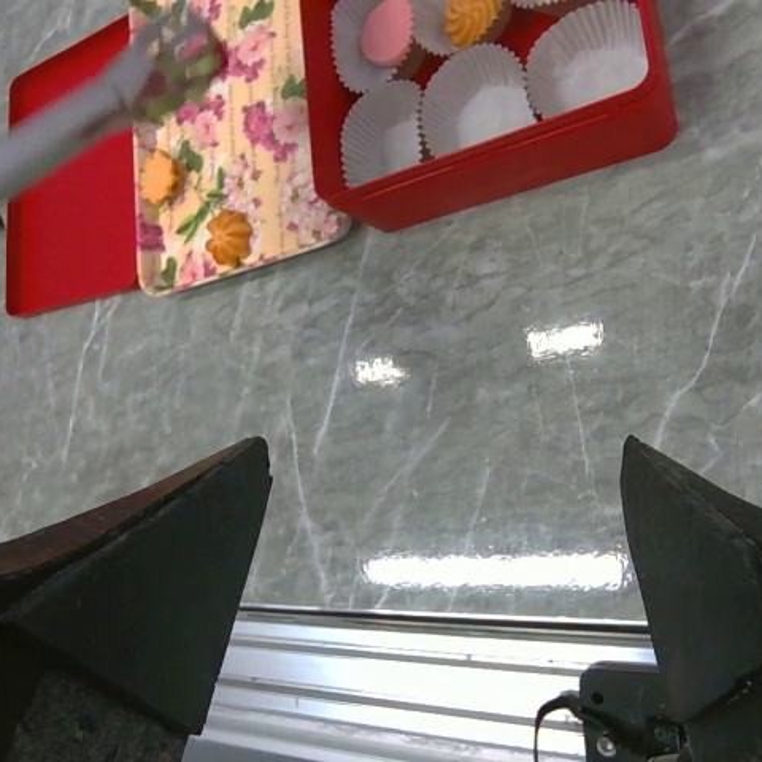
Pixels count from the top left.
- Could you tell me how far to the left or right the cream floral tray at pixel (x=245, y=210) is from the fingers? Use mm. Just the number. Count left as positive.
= +164
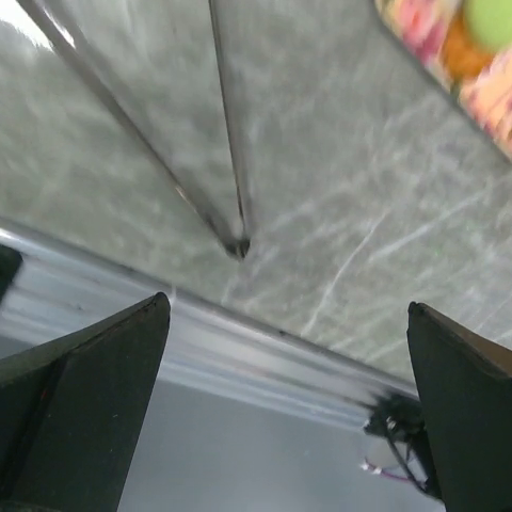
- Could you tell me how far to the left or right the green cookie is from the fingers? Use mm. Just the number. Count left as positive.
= -122
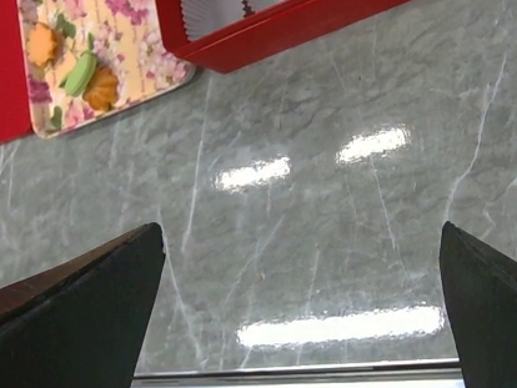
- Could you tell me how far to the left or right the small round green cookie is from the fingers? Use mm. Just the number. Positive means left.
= +219
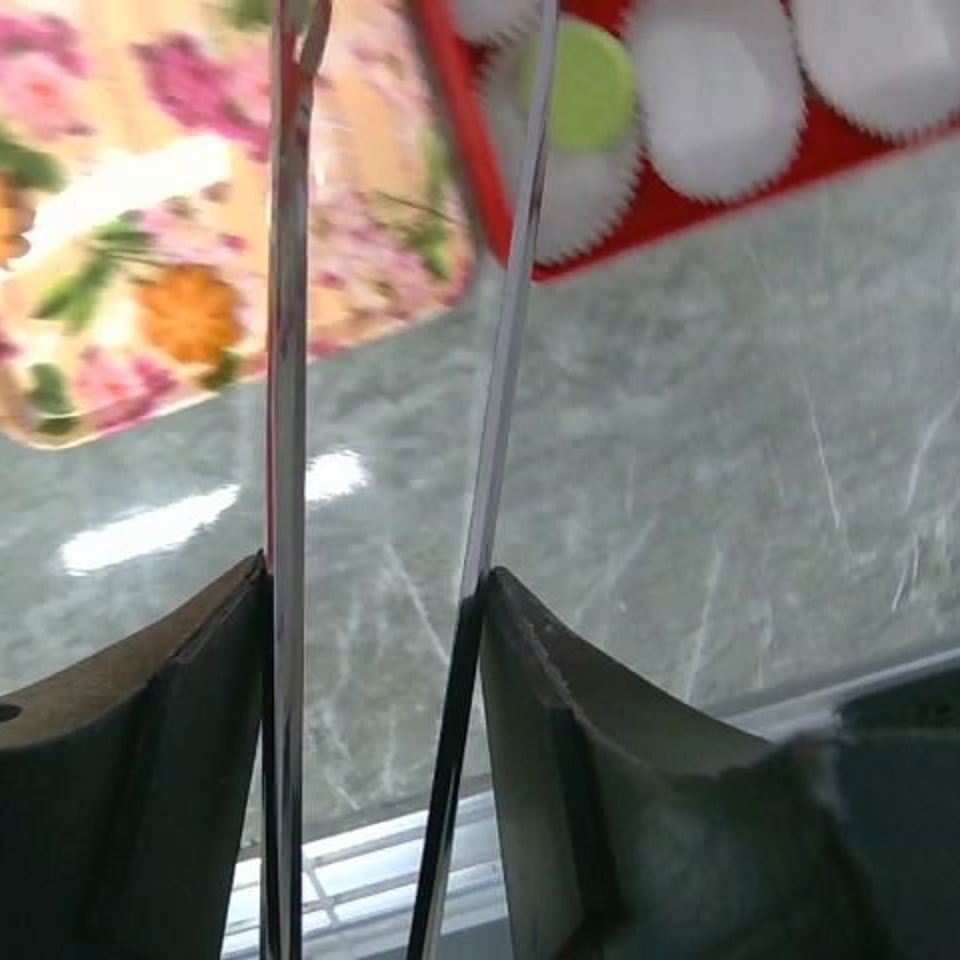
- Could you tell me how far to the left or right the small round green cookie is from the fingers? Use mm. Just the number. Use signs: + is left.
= -72
